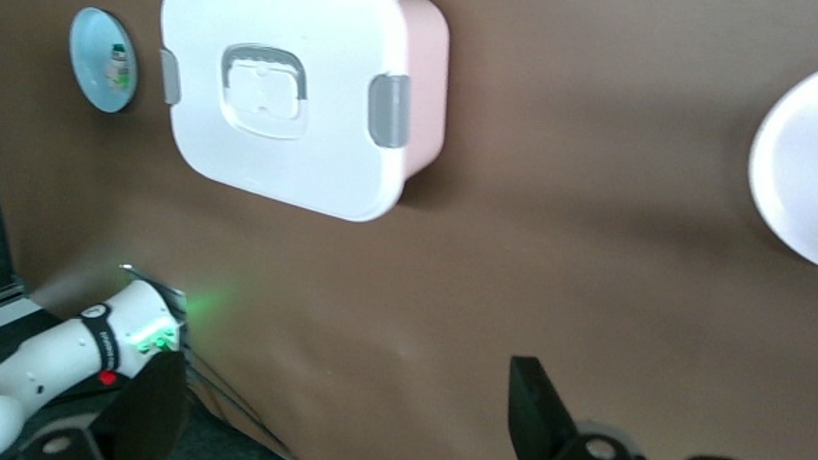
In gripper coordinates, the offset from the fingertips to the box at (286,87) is 8.8 cm to the left, 9.4 cm up and 40.5 cm forward.
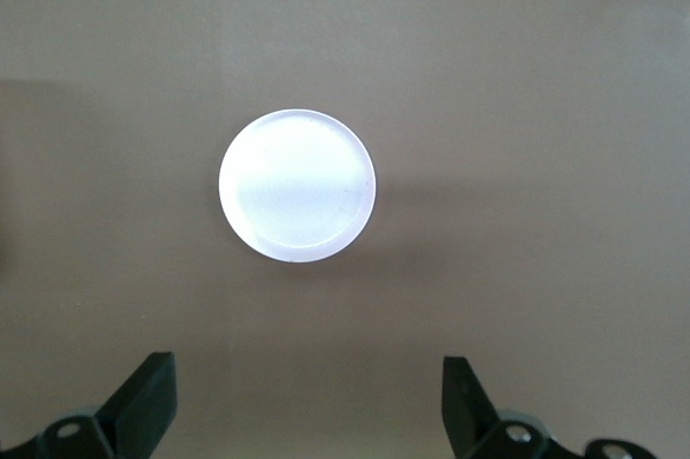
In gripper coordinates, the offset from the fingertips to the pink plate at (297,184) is 4.2 cm to the left, 3.4 cm up and 40.1 cm forward.
